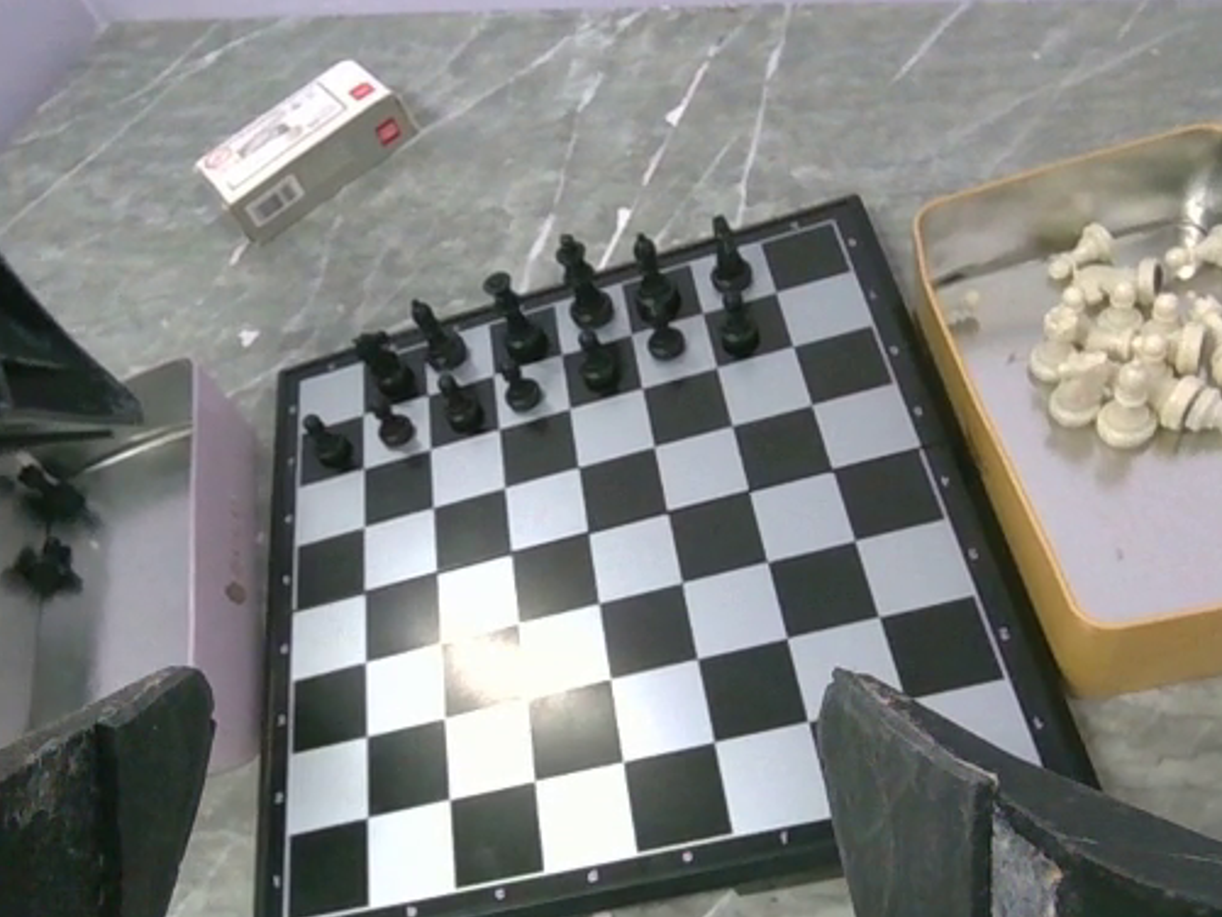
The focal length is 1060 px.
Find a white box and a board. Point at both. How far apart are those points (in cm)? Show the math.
White box: pixel (279, 169), depth ≈ 57.7 cm
Board: pixel (581, 586), depth ≈ 40.1 cm
Offset across the image ≈ 27.7 cm
Depth offset = 57.7 - 40.1 = 17.6 cm
Total distance = √(offset across the image² + depth offset²) = √(27.7² + 17.6²) = 32.8 cm
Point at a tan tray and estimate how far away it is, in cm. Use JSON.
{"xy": [1220, 554], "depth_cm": 35.1}
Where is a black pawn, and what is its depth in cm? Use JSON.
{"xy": [330, 445], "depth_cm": 46.9}
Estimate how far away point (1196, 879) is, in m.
0.073
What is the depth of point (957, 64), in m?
0.508
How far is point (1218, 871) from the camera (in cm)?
7.6
